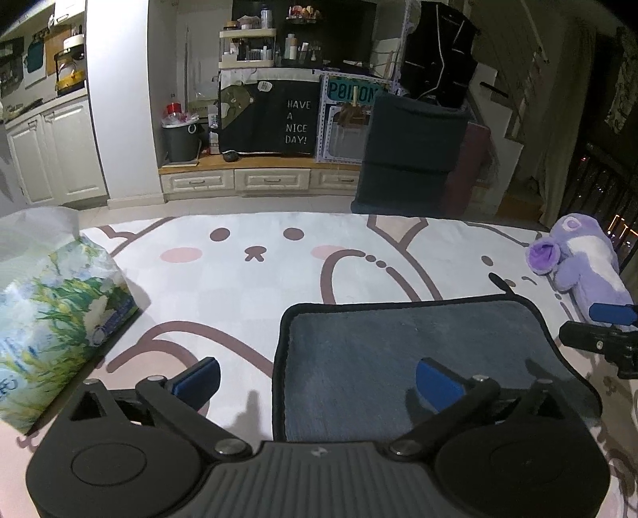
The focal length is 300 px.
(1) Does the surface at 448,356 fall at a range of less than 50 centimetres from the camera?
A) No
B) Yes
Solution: B
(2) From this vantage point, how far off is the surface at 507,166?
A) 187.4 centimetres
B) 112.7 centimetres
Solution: A
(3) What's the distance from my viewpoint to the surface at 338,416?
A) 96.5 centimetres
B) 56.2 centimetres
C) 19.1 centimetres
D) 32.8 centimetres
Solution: C
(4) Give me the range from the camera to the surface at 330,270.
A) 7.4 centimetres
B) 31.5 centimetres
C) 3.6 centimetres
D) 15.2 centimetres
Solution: B
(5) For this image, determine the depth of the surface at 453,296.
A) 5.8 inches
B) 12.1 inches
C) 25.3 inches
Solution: B
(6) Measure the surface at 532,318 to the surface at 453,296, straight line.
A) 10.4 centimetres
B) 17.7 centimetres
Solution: A
